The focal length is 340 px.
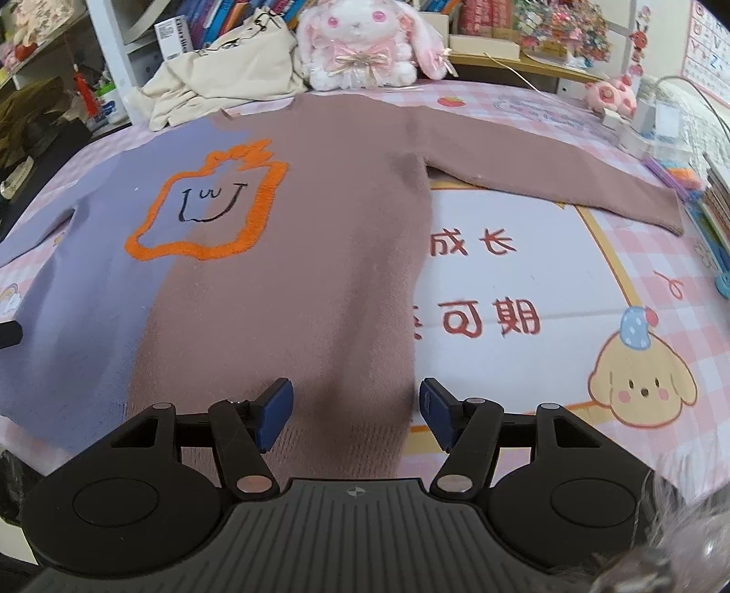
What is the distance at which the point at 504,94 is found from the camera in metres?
0.41

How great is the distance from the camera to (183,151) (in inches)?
13.62

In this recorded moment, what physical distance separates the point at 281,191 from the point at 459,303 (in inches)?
6.62

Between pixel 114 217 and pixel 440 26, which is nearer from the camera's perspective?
pixel 114 217

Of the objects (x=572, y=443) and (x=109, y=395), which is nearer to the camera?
(x=572, y=443)

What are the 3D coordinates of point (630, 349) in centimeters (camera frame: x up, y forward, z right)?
(-2.8, 16.4, 17.6)

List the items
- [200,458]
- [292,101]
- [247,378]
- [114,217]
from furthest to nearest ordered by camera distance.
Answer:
[292,101], [114,217], [247,378], [200,458]

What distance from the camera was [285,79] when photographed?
0.42 metres

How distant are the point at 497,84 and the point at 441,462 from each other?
0.57 m

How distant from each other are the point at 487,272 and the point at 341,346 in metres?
0.11

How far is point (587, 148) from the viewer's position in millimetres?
309

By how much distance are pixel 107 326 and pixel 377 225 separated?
20.8 centimetres

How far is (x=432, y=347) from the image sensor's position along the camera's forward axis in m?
0.18

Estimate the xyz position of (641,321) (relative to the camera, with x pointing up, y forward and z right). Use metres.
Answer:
(-0.011, 0.174, 0.198)

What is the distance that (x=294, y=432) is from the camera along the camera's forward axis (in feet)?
0.47

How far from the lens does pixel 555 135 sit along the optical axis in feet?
1.07

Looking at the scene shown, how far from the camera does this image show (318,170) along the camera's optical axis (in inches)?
10.97

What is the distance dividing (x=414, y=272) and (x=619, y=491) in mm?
175

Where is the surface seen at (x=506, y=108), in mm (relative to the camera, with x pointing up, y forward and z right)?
(266, 371, 203)

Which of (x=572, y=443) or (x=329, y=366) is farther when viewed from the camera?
(x=329, y=366)

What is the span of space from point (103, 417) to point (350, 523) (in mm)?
170

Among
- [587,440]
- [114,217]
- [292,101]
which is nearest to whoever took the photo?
[587,440]

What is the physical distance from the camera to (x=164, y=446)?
63 millimetres
